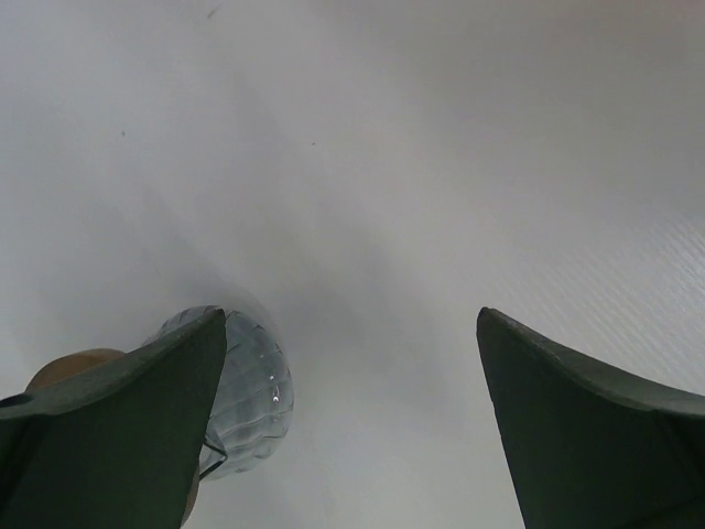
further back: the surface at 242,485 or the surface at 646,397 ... surface at 242,485
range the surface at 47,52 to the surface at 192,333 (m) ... 0.33
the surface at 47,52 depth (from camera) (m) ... 0.32
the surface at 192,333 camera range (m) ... 0.12
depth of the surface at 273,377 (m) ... 0.26
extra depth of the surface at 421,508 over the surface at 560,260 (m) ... 0.03
